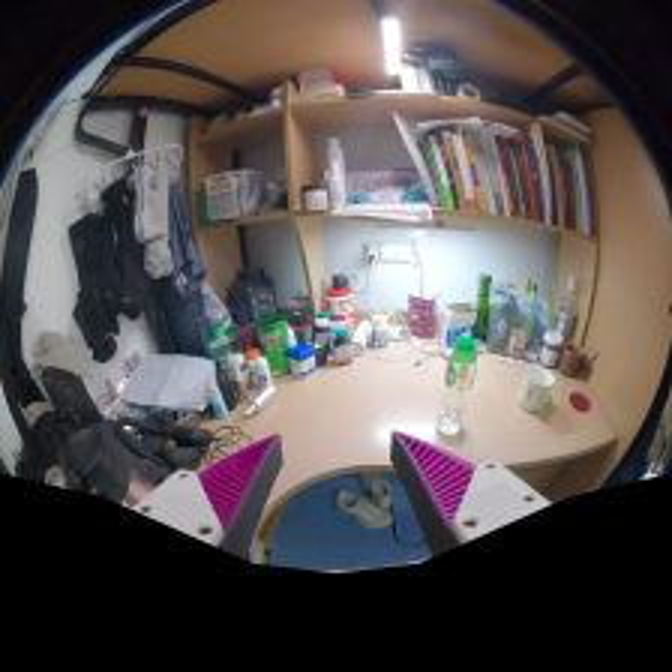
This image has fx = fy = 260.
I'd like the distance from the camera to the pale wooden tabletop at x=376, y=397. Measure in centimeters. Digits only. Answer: 66.2
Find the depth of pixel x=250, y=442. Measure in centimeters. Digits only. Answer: 53.3
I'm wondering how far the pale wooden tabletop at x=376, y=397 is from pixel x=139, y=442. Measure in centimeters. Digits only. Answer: 57.4
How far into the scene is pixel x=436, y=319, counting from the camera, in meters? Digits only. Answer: 0.896
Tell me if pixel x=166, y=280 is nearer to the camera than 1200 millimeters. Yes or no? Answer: Yes
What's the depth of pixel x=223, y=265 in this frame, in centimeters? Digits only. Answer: 93.1
